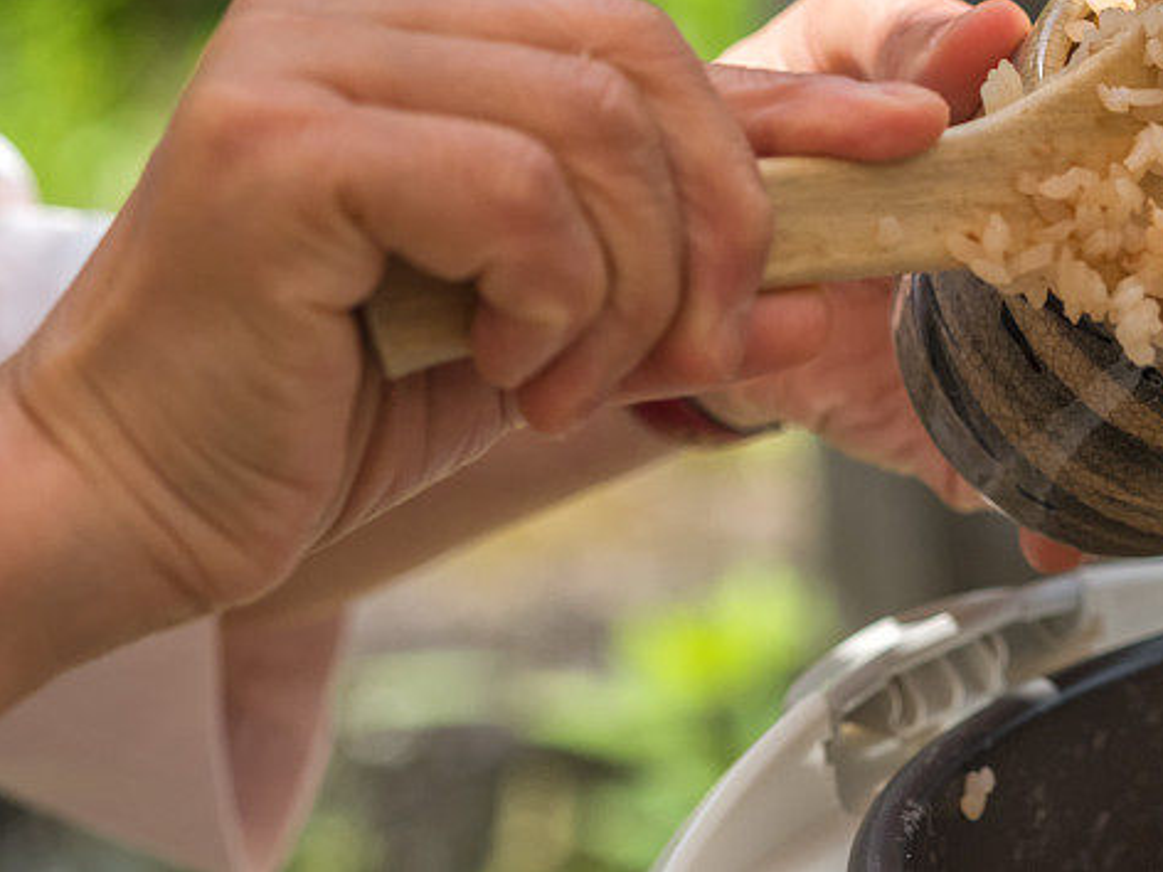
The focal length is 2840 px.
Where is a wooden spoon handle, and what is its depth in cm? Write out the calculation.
Position in the image: (797, 252)
Edge pixels: (368, 331), (974, 198)
Size in pixels = sqrt((974 - 368)^2 + (331 - 198)^2) = 620 px
Physical size: about 10.0 cm
Distance = focal length * physical size / size in pixels = 2840 * 10.0 / 620 = 45.8 cm
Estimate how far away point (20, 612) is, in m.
0.45
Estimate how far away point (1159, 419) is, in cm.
48.0
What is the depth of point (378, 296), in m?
0.44
